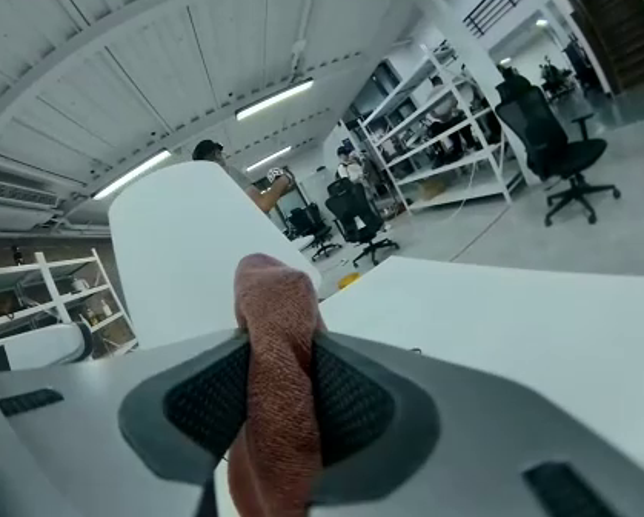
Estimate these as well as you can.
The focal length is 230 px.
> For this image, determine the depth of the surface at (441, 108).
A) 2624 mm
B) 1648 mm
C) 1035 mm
A) 2624 mm
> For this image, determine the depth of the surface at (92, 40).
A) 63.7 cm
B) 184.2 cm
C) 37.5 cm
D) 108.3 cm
A) 63.7 cm
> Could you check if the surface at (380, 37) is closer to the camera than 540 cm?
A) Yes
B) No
A) Yes
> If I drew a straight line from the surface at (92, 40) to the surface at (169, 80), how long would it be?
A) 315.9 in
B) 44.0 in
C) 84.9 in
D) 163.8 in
B) 44.0 in
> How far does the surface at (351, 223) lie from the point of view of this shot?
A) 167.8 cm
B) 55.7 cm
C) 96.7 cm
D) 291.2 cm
D) 291.2 cm
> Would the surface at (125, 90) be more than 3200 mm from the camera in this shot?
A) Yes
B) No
B) No
